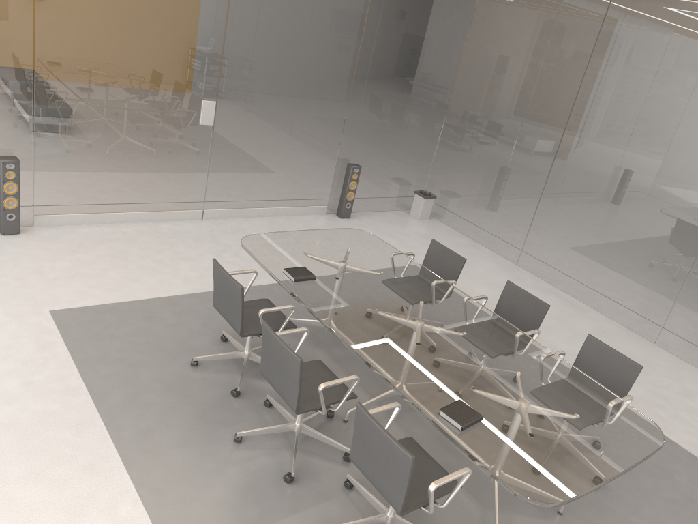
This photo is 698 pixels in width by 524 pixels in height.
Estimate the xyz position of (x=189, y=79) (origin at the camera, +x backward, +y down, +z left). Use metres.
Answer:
(-6.00, -1.81, 1.58)

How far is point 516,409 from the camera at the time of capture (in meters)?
3.36

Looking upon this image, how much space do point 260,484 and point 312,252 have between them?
1.89 m

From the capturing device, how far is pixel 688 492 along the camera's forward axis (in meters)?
4.18

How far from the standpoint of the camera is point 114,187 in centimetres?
603

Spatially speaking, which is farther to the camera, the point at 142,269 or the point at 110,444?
the point at 142,269

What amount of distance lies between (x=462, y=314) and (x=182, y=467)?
6.93ft

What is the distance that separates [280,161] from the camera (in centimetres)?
706

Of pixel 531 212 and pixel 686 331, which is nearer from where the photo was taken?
pixel 686 331

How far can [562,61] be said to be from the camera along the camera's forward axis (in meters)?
6.89

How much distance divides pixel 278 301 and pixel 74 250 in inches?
75.3

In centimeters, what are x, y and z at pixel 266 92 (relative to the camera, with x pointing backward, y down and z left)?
(-656, -184, 89)

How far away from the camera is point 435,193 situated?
28.3 ft

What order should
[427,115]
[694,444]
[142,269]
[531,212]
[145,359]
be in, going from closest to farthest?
[145,359] < [694,444] < [142,269] < [531,212] < [427,115]

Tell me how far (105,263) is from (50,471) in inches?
99.4

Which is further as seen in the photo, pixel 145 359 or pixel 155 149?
pixel 155 149

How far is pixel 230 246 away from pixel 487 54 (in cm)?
414

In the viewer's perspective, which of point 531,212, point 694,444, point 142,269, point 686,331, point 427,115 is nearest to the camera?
point 694,444

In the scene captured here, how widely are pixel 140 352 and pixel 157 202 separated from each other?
2491 millimetres

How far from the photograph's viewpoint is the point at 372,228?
7.70m

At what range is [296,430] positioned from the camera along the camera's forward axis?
3719 millimetres

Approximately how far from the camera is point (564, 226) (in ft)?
23.1

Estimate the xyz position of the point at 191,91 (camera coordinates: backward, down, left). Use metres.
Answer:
(-6.06, -1.71, 1.58)
